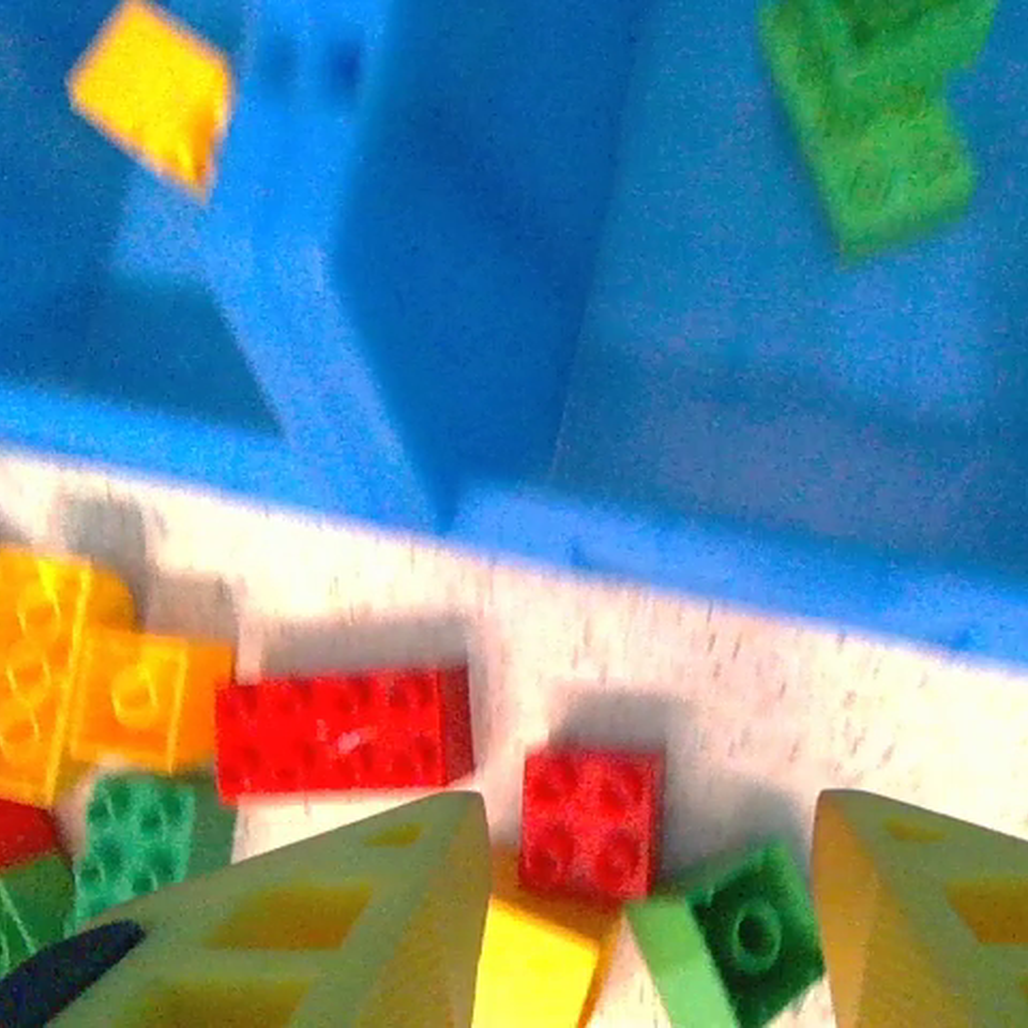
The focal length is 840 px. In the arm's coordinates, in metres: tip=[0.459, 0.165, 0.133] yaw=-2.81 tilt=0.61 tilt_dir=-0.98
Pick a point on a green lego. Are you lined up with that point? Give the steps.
Green lego: at (7, 919)
Where the gripper would land if lowered straight down: (734, 719)
Gap right in the picture ≈ -0.193 m
Gap up in the picture ≈ -0.053 m
Picture right, in the arm's axes = (cos(yaw), sin(yaw)) = (cos(-2.81), sin(-2.81)) = (-0.946, -0.326)
Picture up, in the arm's axes = (-sin(yaw), cos(yaw)) = (0.326, -0.946)
Move = gap right × picture right + gap up × picture up = -0.193 × (-0.946, -0.326) + (-0.053) × (0.326, -0.946) = (0.165, 0.113) m
Target = tip + move = (0.459, 0.165) + (0.165, 0.113) = (0.624, 0.278) m
Length of the move = √(0.165² + 0.113²) = 0.200 m
Lined up (within 0.02 m)? 0.200 ≥ 0.02, so no
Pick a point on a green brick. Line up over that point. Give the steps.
Green brick: at (731, 936)
Where the gripper would land if lowered straight down: (734, 719)
Gap right in the picture ≈ 0.000 m
Gap up in the picture ≈ -0.046 m
Picture right, in the arm's axes = (cos(yaw), sin(yaw)) = (cos(-2.81), sin(-2.81)) = (-0.946, -0.326)
Picture up, in the arm's axes = (-sin(yaw), cos(yaw)) = (0.326, -0.946)
Move = gap right × picture right + gap up × picture up = 0.000 × (-0.946, -0.326) + (-0.046) × (0.326, -0.946) = (-0.015, 0.044) m
Target = tip + move = (0.459, 0.165) + (-0.015, 0.044) = (0.444, 0.209) m
Length of the move = √((-0.015)² + 0.044²) = 0.046 m
Already lined up (within 0.02 m)? 0.046 ≥ 0.02, so no
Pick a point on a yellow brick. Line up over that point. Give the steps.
Yellow brick: at (150, 84)
Where the gripper would land if lowered straight down: (734, 719)
Gap right in the picture ≈ -0.145 m
Gap up in the picture ≈ 0.166 m
Picture right, in the arm's axes = (cos(yaw), sin(yaw)) = (cos(-2.81), sin(-2.81)) = (-0.946, -0.326)
Picture up, in the arm's axes = (-sin(yaw), cos(yaw)) = (0.326, -0.946)
Move = gap right × picture right + gap up × picture up = -0.145 × (-0.946, -0.326) + 0.166 × (0.326, -0.946) = (0.191, -0.110) m
Target = tip + move = (0.459, 0.165) + (0.191, -0.110) = (0.650, 0.055) m
Length of the move = √(0.191² + (-0.110)²) = 0.220 m
Already lined up (within 0.02 m)? 0.220 ≥ 0.02, so no
